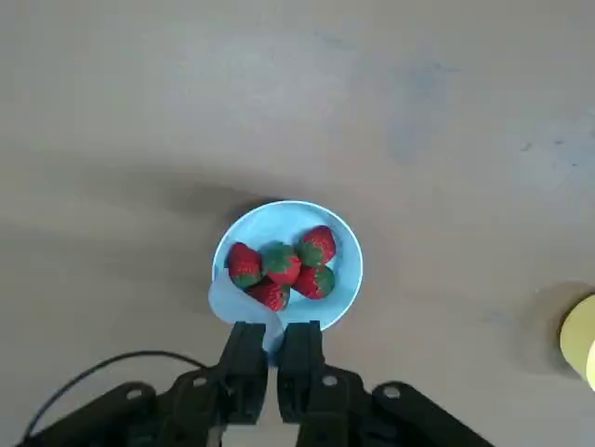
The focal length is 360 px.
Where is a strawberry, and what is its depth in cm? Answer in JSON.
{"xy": [317, 249], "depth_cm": 29.1}
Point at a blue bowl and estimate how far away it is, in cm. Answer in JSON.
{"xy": [284, 221], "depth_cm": 30.8}
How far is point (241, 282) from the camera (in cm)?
29.4
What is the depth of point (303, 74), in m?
0.290
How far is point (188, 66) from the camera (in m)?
0.275
